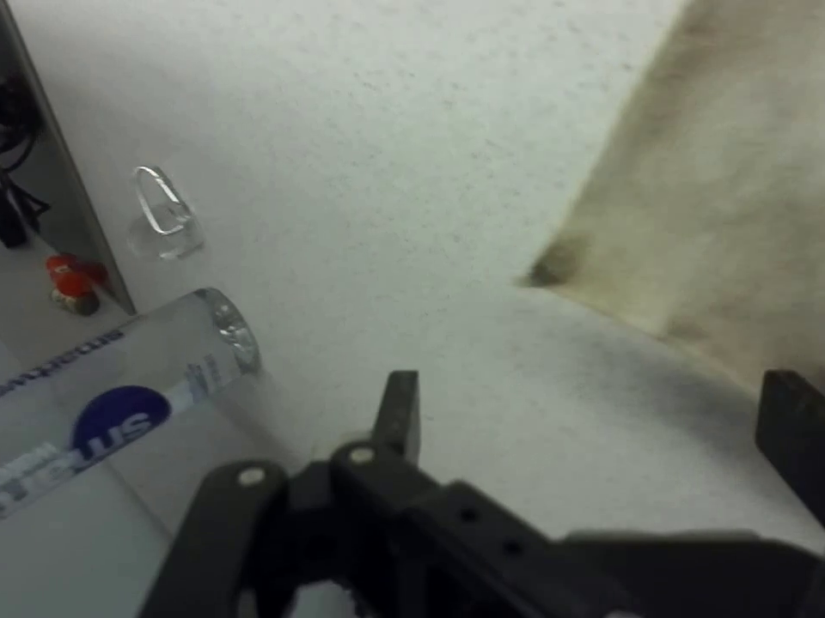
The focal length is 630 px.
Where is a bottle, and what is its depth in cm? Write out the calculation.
Position in the image: (9, 445)
Endpoints: (38, 366), (91, 465)
Span in pixels = √((91 - 38)² + (465 - 366)²) = 112 px
Actual span ≈ 7.0 cm
Distance = focal length × actual span / span in pixels = 630 × 7.0 / 112 = 39.4 cm
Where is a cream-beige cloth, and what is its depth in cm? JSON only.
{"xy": [784, 233], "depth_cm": 16.7}
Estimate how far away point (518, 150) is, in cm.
21.5
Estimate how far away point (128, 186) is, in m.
0.50
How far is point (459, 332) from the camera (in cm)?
29.2
